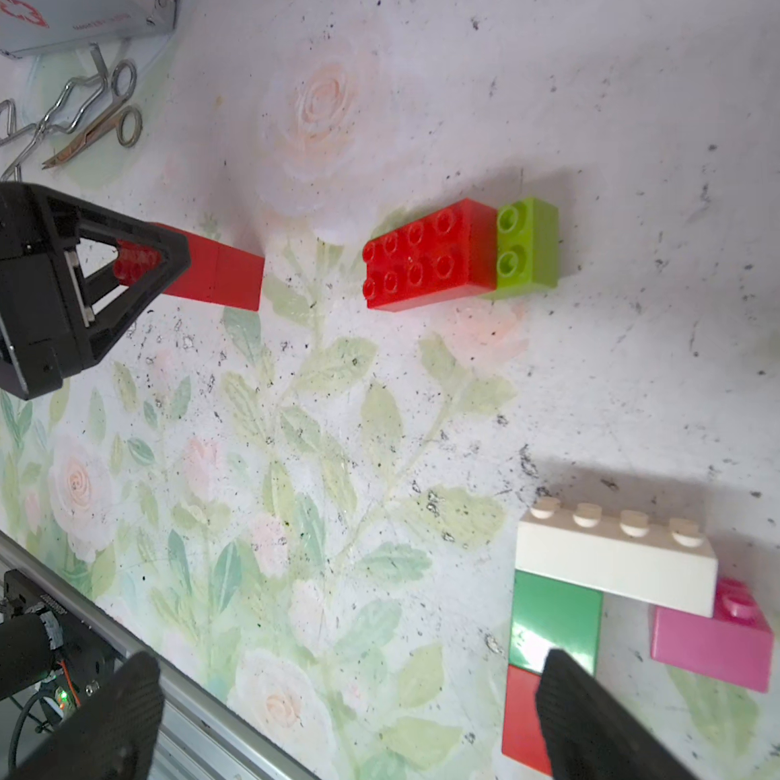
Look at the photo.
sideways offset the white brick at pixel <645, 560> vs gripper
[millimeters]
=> right by 103 mm
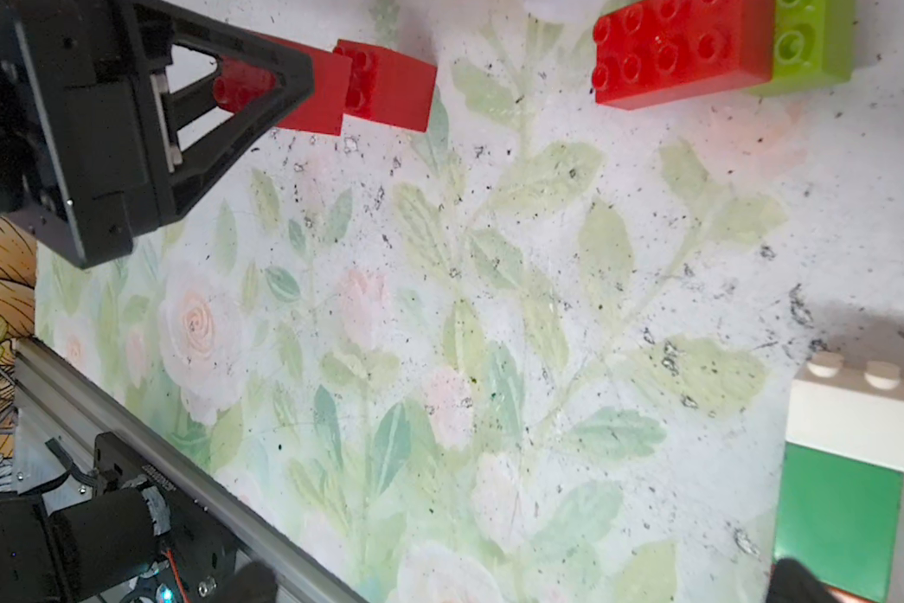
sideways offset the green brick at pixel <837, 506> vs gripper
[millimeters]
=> right by 95 mm
